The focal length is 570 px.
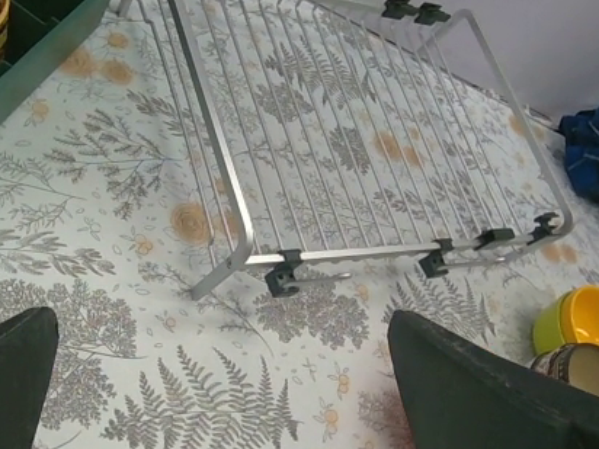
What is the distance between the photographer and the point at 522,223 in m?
0.758

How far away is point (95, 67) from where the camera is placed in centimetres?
50.0

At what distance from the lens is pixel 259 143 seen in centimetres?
56.8

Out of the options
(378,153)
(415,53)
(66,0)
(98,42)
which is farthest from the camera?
(415,53)

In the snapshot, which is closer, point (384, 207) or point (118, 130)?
point (118, 130)

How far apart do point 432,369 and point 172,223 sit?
373 millimetres

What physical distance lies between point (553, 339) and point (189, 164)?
412 mm

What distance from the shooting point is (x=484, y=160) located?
30.65 inches

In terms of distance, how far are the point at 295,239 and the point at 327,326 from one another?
86 mm

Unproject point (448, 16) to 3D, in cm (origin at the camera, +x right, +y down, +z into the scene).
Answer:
(17.3, -24.4, 70.9)

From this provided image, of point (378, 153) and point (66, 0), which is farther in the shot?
point (378, 153)

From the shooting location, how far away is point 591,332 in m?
0.660

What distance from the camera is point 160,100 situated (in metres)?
0.524

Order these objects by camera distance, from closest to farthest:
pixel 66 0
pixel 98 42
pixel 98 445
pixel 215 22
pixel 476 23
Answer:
pixel 98 445 → pixel 66 0 → pixel 98 42 → pixel 215 22 → pixel 476 23

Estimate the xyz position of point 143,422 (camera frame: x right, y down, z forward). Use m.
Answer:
(-0.109, 0.138, 0.383)

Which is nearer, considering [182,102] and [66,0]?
[66,0]

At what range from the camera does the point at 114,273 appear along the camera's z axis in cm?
42.1

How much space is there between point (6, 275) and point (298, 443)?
0.255 m

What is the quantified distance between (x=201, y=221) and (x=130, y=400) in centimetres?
16.7

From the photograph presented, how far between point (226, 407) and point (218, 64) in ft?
1.136

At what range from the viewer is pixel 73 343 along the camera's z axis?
1.245ft

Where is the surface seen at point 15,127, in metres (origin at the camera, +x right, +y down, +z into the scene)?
(-0.224, -0.078, 0.430)

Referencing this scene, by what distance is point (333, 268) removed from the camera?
0.547 metres
